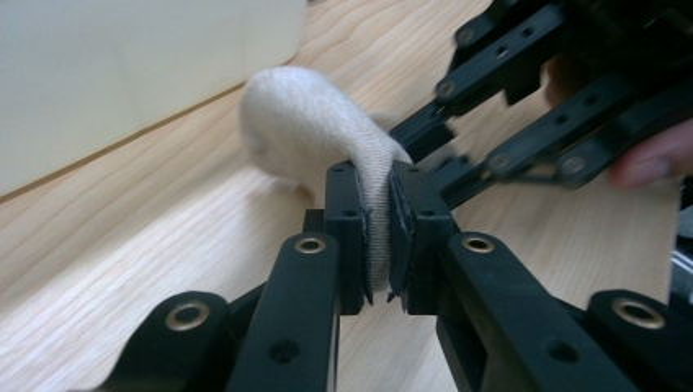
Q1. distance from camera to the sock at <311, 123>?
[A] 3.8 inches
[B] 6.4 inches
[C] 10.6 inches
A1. A

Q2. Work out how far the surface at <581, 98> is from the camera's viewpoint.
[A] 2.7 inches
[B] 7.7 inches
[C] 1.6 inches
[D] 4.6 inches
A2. D

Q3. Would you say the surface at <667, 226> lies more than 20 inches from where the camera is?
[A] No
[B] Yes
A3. A

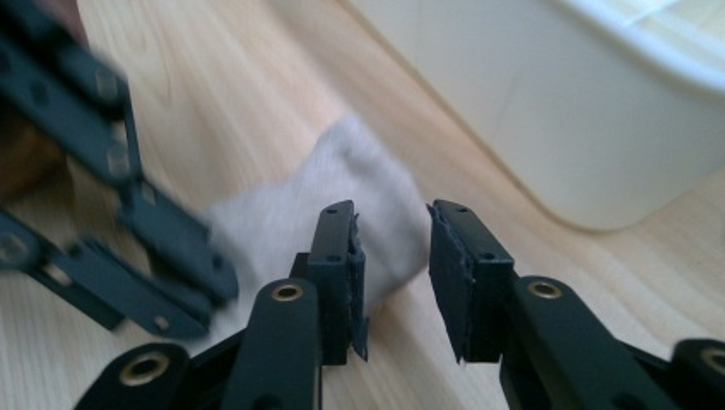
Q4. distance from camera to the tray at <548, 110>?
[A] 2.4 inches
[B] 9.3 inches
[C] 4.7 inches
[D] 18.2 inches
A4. C

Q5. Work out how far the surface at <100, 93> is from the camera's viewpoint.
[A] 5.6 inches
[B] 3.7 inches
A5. B

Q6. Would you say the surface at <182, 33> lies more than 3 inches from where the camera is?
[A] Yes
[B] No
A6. A

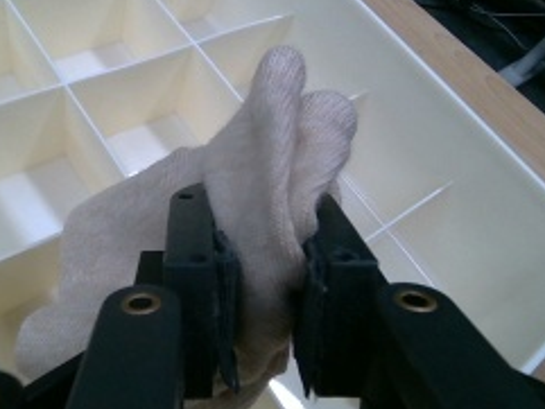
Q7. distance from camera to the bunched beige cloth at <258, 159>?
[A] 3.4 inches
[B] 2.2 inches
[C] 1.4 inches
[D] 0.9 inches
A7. A

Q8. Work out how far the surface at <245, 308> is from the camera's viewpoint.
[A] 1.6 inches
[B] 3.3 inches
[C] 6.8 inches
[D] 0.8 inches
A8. B

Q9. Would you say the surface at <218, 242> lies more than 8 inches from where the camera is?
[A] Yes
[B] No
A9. B

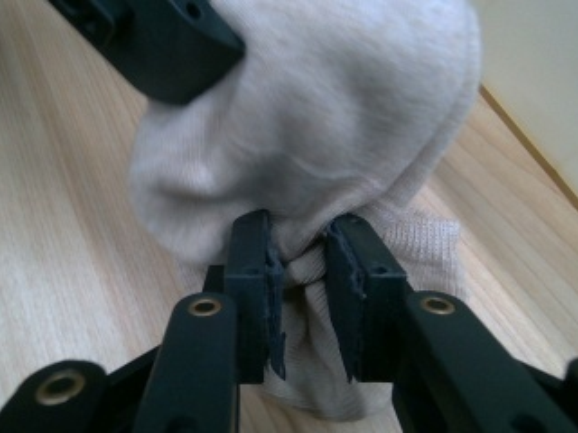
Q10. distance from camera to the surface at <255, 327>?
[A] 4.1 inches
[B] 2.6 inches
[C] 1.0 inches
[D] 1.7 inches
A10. B

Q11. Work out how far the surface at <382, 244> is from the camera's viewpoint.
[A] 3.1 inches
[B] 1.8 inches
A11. A

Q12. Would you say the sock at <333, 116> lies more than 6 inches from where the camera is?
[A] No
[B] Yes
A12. A

